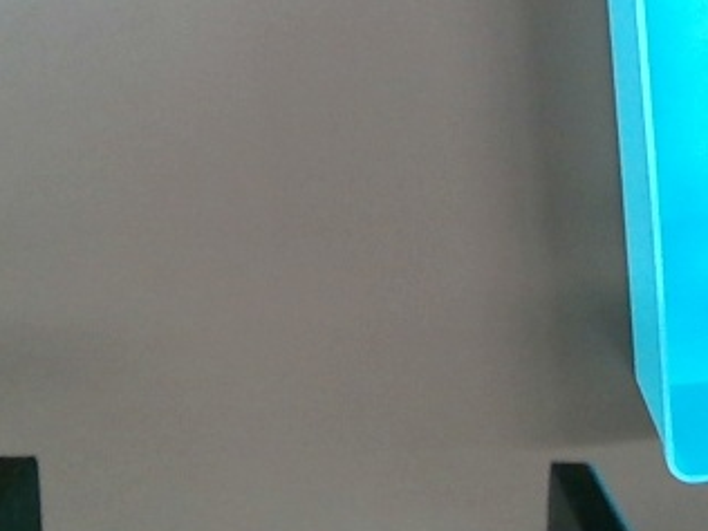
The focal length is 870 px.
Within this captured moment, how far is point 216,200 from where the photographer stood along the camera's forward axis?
55.8 centimetres

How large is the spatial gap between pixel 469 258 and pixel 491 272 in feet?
0.056

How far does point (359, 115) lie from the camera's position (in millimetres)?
540

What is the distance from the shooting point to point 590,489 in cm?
13.9

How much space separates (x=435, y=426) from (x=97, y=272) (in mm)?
246

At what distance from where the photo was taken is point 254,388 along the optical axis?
592 millimetres

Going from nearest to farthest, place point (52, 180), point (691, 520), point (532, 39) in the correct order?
point (532, 39) < point (52, 180) < point (691, 520)

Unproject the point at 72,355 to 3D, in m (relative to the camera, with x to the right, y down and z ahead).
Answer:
(-0.188, 0.059, 0.591)

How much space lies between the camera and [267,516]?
61.6 cm

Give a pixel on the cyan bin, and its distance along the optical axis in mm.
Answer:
(650, 294), 482 mm

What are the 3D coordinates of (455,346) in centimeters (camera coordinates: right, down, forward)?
(6.7, 5.1, 57.8)

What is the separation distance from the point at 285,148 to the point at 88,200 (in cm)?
13.3

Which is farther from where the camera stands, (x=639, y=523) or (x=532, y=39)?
(x=639, y=523)

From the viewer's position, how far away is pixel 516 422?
23.23 inches

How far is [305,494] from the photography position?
0.610 m

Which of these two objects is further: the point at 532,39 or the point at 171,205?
the point at 171,205

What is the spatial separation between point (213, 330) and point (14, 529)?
17.24 inches

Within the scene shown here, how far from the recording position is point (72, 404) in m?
0.601
